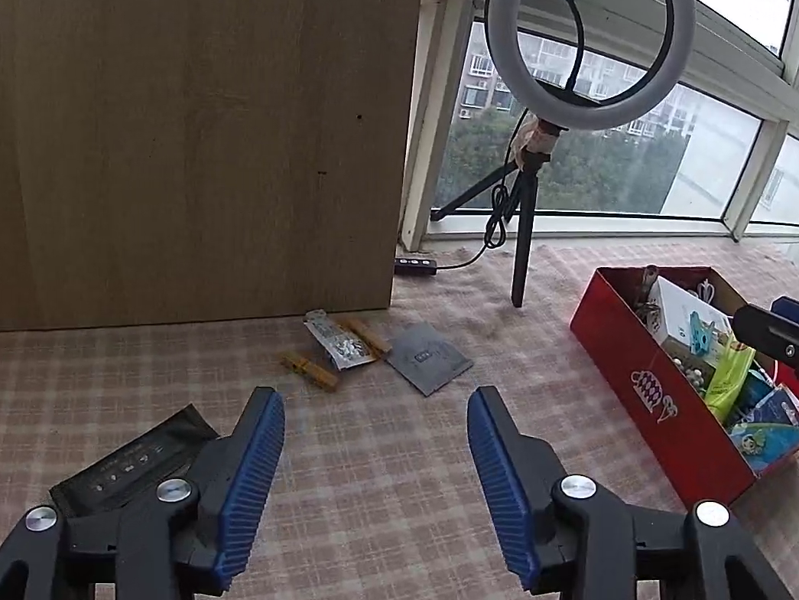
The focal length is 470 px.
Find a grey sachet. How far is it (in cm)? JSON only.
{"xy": [428, 358], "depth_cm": 45.8}
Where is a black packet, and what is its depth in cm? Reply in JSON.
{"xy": [132, 460], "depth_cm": 30.3}
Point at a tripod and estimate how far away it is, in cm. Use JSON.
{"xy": [525, 217], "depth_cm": 53.7}
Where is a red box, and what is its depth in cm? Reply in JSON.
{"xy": [652, 406], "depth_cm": 39.6}
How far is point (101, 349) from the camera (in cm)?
40.0
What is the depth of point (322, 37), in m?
0.380
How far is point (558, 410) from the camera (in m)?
0.429
